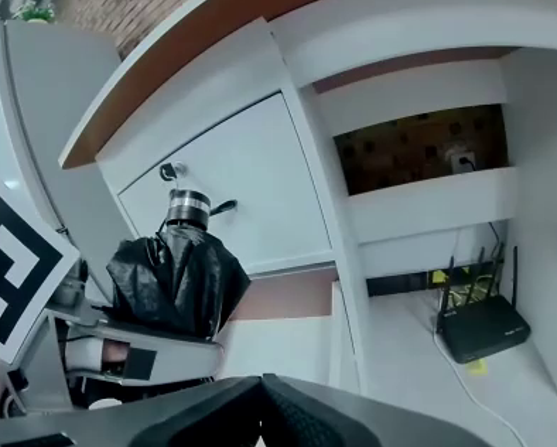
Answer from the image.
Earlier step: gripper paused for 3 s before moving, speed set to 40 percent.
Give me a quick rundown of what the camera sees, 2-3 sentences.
A wide-angle view of white furniture with wood-coloured edges, including a cabinet panel and some open compartments. A black device with a white cable sits on the right, and something wrapped in crinkled black material is left of centre. Part of a black and white marker shows at the left edge, and dark gripper parts are along the bottom.
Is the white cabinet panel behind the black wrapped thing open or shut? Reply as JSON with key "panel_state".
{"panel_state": "shut"}
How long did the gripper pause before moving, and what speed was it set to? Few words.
3 s, 40 percent speed
What's the z-distance of the spot at pixel [176, 279] from the camera, in cm? Digits only.
14.2
Which is the closer of the two, the point at [262, 384] or the point at [197, 79]?
point at [262, 384]
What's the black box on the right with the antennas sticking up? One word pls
Router
